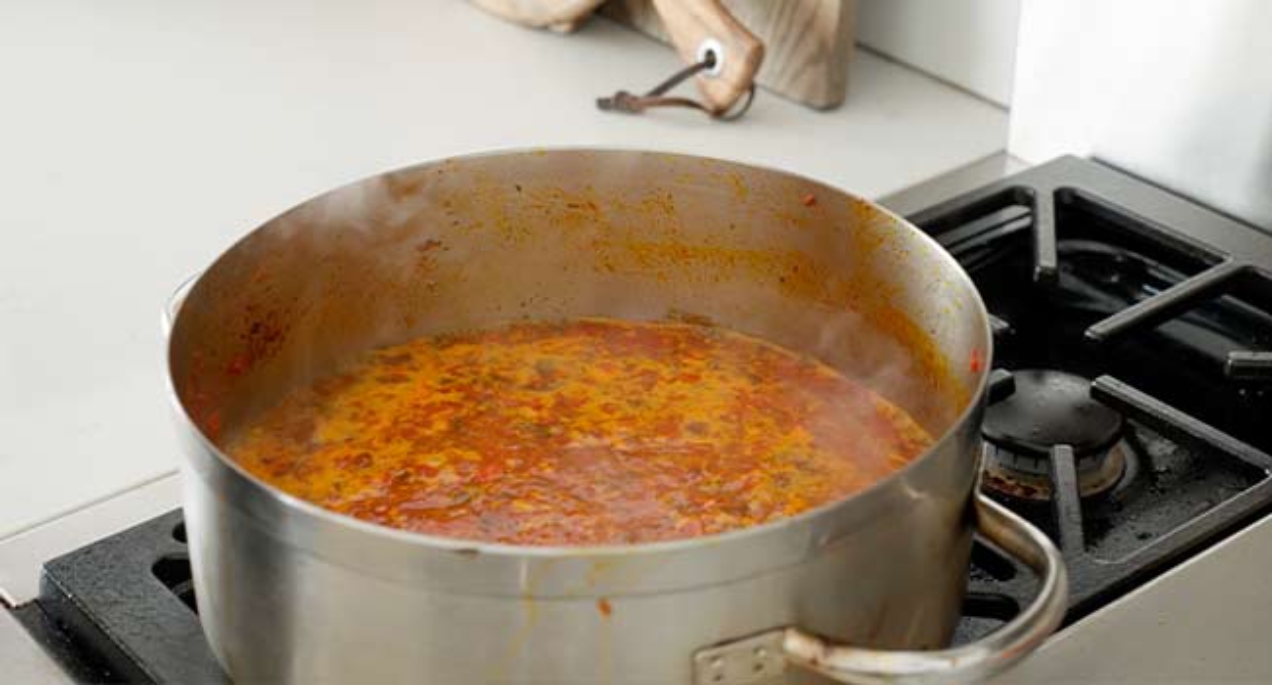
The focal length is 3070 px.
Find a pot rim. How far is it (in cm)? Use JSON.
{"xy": [588, 550], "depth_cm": 110.2}
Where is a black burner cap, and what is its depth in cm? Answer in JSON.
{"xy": [1051, 415], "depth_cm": 144.4}
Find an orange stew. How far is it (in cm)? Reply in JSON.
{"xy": [582, 437], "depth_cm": 136.3}
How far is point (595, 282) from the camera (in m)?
1.46
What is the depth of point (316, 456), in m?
1.34
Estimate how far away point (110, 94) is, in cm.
185.0
